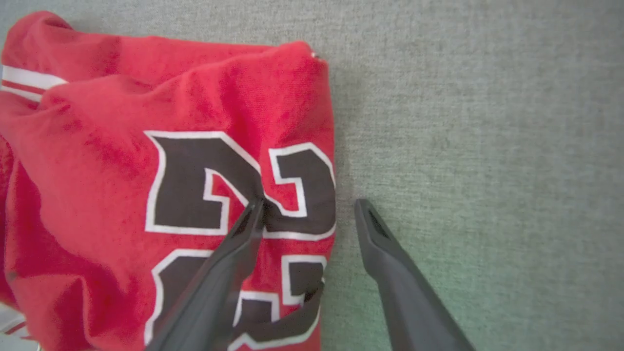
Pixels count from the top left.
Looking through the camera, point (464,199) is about 3.6 in away.
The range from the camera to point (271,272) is 3.8 in.
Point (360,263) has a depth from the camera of 3.9 in.
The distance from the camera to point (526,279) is 3.4 in.
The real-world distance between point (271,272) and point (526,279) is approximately 3.8 in.
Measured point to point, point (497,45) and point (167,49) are 5.6 in apart.
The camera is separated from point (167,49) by 4.4 in.
